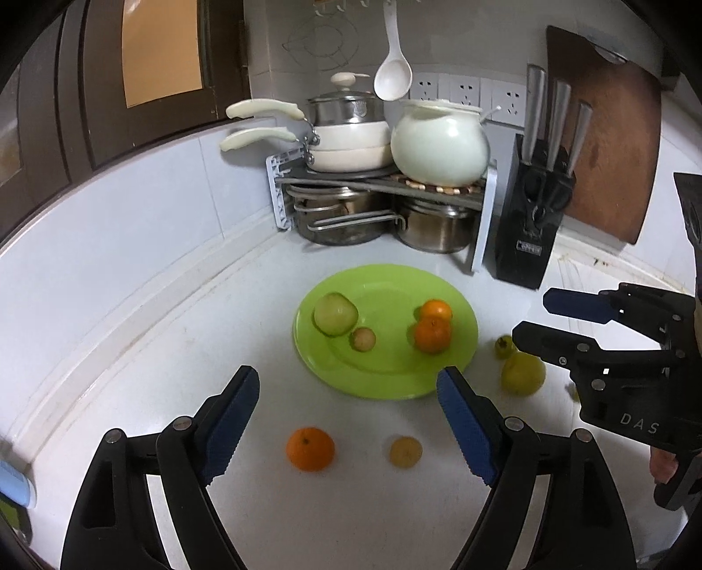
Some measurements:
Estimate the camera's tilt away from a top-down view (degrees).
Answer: 53
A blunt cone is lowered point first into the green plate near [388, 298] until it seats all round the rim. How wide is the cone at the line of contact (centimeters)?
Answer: 19.8
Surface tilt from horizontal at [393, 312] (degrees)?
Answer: 0
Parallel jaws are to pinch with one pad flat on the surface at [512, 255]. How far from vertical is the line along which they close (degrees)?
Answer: 81
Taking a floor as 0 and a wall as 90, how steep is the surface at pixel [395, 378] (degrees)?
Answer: 22
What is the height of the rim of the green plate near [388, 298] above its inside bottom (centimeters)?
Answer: 1.5
